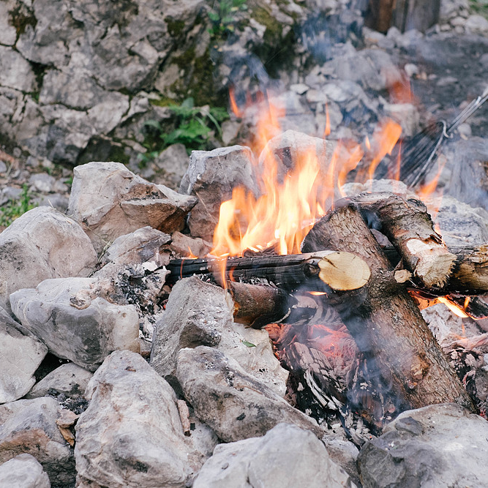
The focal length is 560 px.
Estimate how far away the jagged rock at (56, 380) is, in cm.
240.8
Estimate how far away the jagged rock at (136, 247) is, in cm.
290.4
